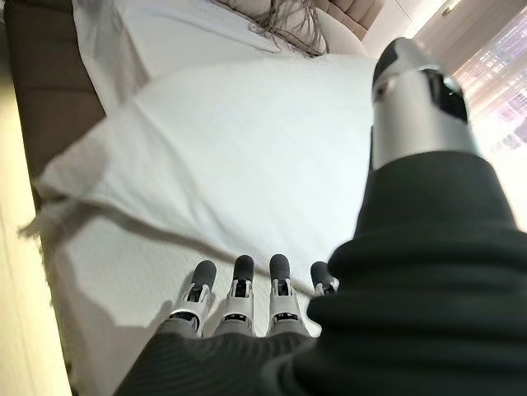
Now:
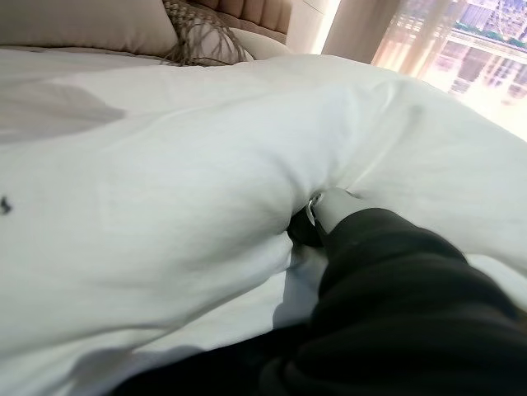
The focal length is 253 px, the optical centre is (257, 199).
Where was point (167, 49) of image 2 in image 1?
[259, 13]
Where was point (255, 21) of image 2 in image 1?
[343, 8]
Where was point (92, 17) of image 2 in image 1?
out of view
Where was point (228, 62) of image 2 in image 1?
[303, 41]
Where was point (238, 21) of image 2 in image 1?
[327, 4]
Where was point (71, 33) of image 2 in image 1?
out of view
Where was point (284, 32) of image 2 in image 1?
[366, 28]
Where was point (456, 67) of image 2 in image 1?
[517, 121]
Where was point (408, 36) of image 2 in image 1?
[484, 74]
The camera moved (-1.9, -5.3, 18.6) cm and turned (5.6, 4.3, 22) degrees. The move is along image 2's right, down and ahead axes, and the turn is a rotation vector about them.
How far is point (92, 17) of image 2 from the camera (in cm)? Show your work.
In image 1: out of view, so can't triangulate
Depth ≈ 70.0 cm
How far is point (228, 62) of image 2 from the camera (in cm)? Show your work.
In image 1: (303, 41)
Lens distortion: small
Corrected for the turn = (303, 41) rotated by (-5.6, -4.3, -22) degrees = (228, 71)
Disparity in y = 71 - 62 = 9 px, too small to triangulate
Depth ≈ 103.1 cm
